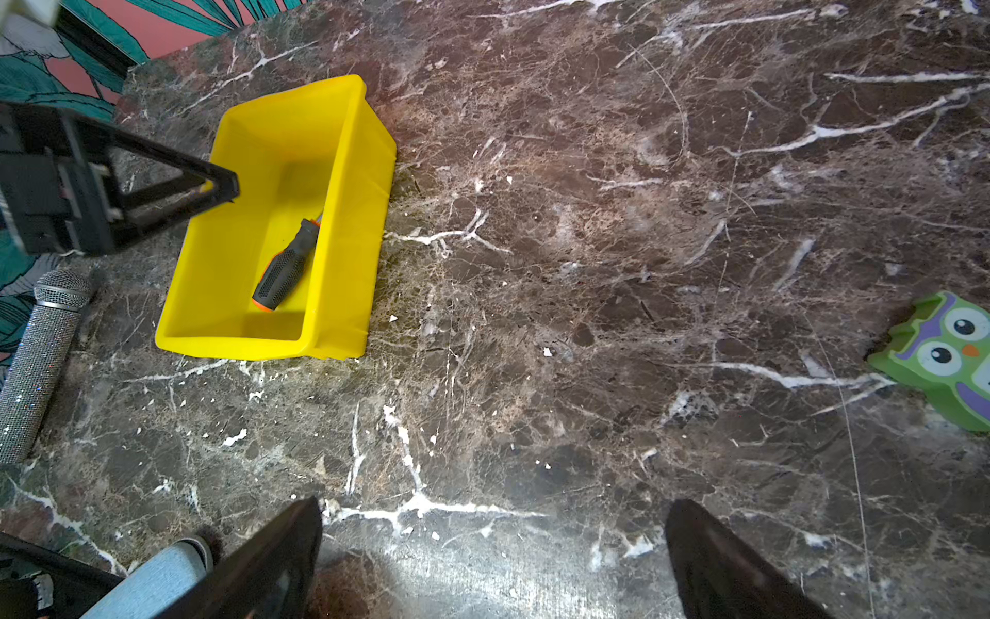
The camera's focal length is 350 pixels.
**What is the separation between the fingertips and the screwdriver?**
About 320mm.

